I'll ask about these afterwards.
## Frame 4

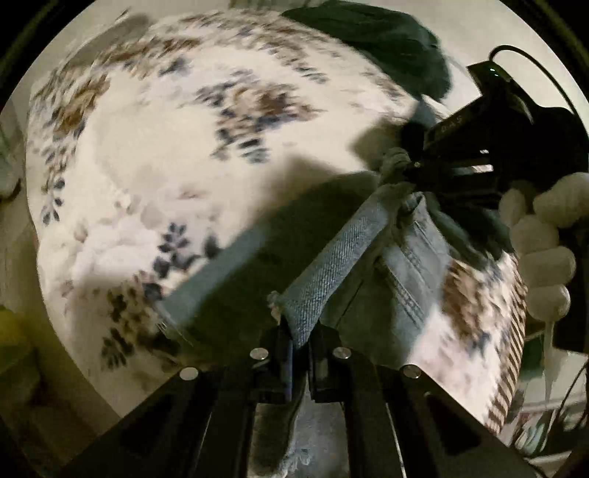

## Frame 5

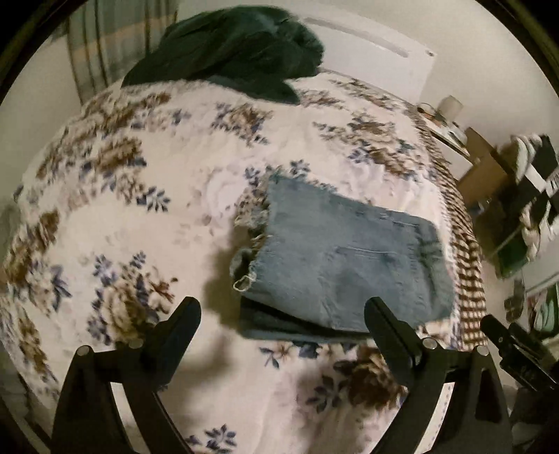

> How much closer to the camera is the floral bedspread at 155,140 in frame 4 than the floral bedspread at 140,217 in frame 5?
13.1 centimeters
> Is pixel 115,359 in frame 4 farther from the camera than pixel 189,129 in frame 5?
nope
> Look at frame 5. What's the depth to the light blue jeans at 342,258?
28.7 centimeters
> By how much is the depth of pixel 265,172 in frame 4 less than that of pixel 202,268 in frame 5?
6.9 centimeters
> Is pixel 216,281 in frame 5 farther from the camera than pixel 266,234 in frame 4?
yep
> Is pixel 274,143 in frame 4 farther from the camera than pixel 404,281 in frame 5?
yep
